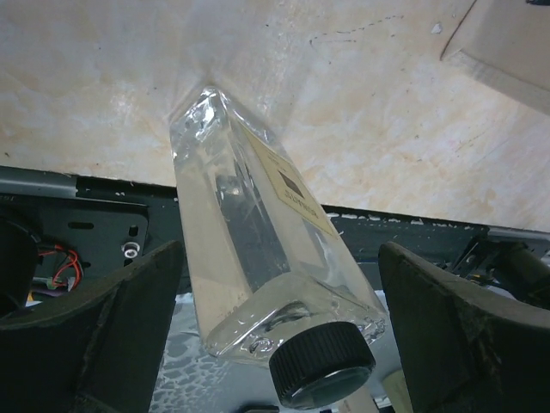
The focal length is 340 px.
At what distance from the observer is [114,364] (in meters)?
0.091

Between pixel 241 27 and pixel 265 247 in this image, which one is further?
pixel 241 27

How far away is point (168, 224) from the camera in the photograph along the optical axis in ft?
0.894

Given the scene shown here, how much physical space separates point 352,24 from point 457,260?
1.227 ft

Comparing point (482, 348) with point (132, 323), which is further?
point (132, 323)

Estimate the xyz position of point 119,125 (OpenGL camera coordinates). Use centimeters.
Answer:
(-10.2, 5.2, -21.3)

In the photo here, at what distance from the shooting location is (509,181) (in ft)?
1.293

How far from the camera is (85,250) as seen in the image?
0.253m

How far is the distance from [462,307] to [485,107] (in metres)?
0.291

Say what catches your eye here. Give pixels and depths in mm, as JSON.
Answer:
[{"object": "bottle", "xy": [245, 224], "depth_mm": 131}]

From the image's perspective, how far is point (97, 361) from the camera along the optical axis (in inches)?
3.25

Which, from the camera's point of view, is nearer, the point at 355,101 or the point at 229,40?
the point at 229,40

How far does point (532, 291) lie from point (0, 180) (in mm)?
569

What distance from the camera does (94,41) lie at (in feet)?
0.593

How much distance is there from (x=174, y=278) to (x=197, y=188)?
0.145 feet

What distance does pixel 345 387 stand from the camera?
0.367 ft

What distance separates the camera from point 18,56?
175 millimetres

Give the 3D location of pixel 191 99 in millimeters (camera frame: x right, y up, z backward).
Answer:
(-57, 70, -217)
